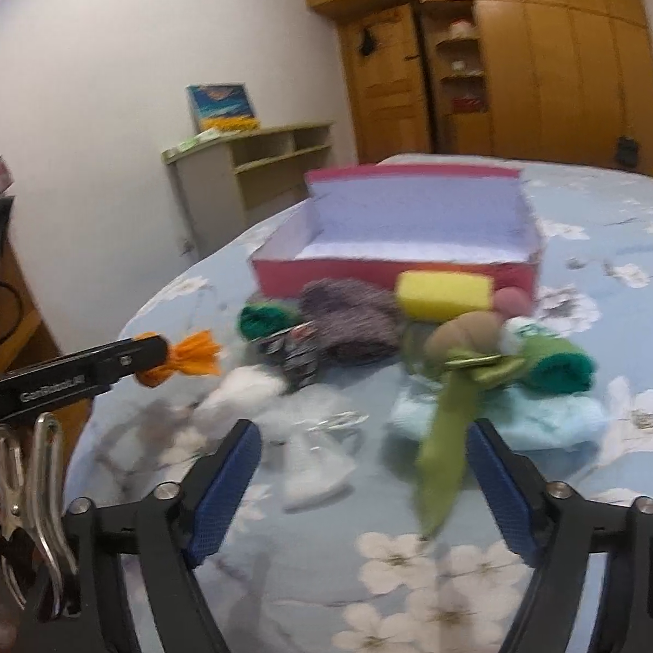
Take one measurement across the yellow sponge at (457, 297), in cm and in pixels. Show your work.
Real size ≈ 6.9 cm
Opposite edges: (395, 295), (492, 299)
Apparent size = √((492 − 395)² + (299 − 295)²) = 97 px
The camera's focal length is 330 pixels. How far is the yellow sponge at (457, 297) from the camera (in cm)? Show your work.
Depth = focal length × real size / apparent size = 330 × 6.9 / 97 = 23.5 cm
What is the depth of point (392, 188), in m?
0.384
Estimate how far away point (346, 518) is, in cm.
15.4
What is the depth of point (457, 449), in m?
0.153
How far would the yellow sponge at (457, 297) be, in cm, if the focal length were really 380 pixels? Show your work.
Depth = focal length × real size / apparent size = 380 × 6.9 / 97 = 27.0 cm
